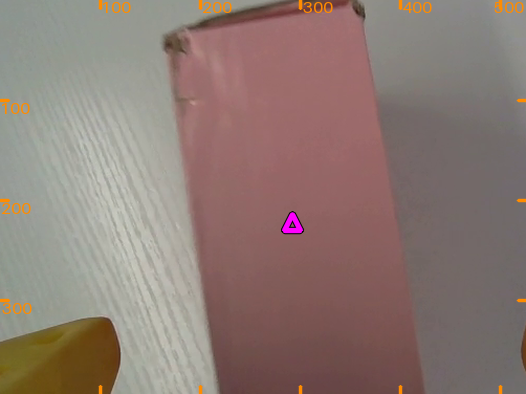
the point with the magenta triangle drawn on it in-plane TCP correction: left: 0.2 inches and up: 1.3 inches
